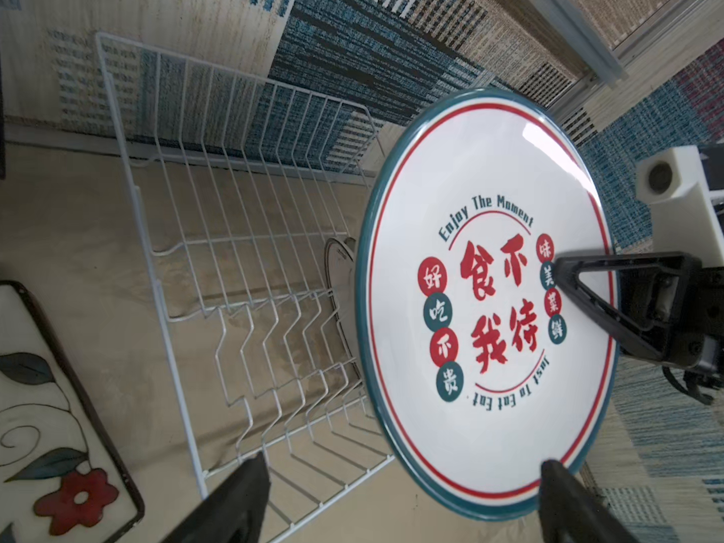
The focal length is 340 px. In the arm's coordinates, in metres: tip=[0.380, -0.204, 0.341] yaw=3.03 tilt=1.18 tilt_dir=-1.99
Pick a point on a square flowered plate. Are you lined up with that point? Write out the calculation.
Square flowered plate: pixel (16, 412)
Going straight down, the gripper lands at: (195, 521)
Offset right in the picture: about -0.142 m
Offset up in the picture: about 0.058 m
Picture right, in the arm's axes = (cos(yaw), sin(yaw)) = (cos(3.03), sin(3.03)) = (-0.994, 0.111)
Picture up, in the arm's axes = (-sin(yaw), cos(yaw)) = (-0.111, -0.994)
Move = offset right * picture right + offset up * picture up = -0.142 * (-0.994, 0.111) + 0.058 * (-0.111, -0.994) = (0.135, -0.073) m
Target = tip + move = (0.380, -0.204) + (0.135, -0.073) = (0.515, -0.277) m
Length of the move = sqrt(0.135^2 + (-0.073)^2) = 0.153 m
Lined up (within 0.02 m)? 0.153 >= 0.02, so no
